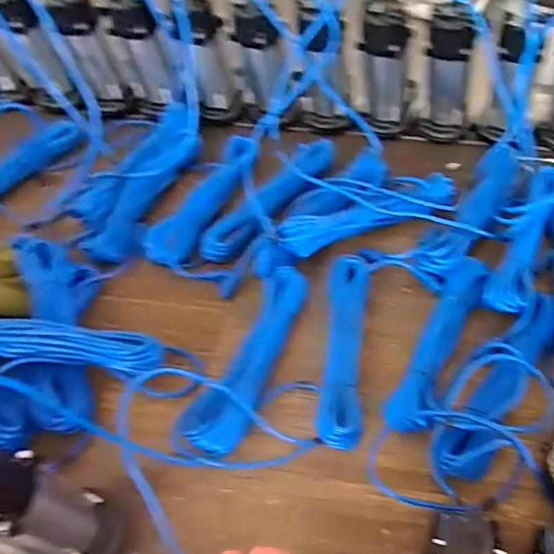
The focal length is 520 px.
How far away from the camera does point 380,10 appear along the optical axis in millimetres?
1051

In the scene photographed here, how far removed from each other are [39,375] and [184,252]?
32.8cm

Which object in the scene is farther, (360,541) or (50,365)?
(50,365)

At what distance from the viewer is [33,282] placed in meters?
0.975

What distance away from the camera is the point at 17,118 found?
4.520 feet

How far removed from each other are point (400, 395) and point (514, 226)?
0.394 metres

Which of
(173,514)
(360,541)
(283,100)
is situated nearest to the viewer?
(360,541)

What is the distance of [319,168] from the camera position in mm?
1143

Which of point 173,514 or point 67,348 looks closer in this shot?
point 173,514

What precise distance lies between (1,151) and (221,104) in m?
0.481

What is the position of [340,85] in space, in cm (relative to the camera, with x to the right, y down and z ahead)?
(16.2, -42.0, 129.6)

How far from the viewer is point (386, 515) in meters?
0.655

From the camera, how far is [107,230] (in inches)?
42.67

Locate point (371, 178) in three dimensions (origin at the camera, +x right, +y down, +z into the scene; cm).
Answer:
(19.1, -18.1, 104.0)

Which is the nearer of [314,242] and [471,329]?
[471,329]

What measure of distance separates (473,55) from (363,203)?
39.3 centimetres

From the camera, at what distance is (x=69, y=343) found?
87.6cm

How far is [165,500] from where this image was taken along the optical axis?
758 mm

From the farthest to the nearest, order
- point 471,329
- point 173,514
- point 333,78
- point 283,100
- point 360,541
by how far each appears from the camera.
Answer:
point 333,78, point 283,100, point 471,329, point 173,514, point 360,541

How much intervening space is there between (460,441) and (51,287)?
71.5cm

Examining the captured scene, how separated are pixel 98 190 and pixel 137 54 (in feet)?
1.130

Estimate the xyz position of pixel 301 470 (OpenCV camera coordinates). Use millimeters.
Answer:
(36, 286, 741)

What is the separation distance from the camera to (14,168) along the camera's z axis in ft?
4.301
